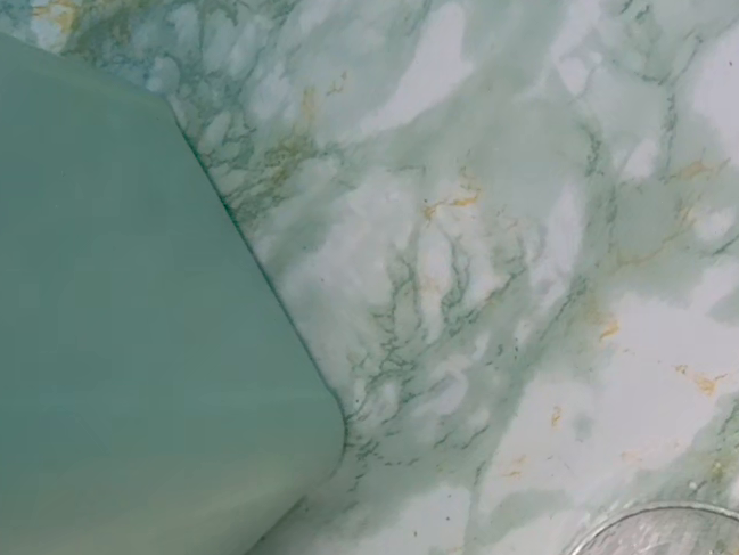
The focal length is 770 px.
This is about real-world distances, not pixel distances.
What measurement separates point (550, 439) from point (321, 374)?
115 millimetres

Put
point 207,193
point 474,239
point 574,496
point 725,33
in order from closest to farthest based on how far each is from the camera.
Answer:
point 725,33, point 574,496, point 474,239, point 207,193

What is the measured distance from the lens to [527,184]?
299 mm

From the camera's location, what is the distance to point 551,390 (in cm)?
28.8

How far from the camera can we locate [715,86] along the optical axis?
25.2 cm

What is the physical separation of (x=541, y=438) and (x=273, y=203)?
165 millimetres

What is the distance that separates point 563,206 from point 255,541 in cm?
20.2

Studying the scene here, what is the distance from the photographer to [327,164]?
36.5 cm

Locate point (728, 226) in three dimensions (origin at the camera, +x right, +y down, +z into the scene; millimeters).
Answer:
(122, -18, 246)

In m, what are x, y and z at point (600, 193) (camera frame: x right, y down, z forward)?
(0.085, -0.030, 0.279)

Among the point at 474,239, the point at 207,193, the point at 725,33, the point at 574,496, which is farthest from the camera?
the point at 207,193

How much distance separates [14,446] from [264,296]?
0.458 ft

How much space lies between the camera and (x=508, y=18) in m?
0.31

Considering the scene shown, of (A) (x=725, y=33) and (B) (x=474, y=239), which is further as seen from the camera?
(B) (x=474, y=239)

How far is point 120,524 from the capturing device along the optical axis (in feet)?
0.89

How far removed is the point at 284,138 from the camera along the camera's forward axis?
381 mm

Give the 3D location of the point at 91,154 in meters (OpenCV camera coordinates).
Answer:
(-0.099, -0.043, 0.358)

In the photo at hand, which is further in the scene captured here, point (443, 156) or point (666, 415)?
point (443, 156)

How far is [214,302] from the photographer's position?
0.34m

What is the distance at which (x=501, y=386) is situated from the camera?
0.991 feet

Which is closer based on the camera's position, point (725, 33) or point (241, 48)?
point (725, 33)

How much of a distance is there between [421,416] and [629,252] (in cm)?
11.1
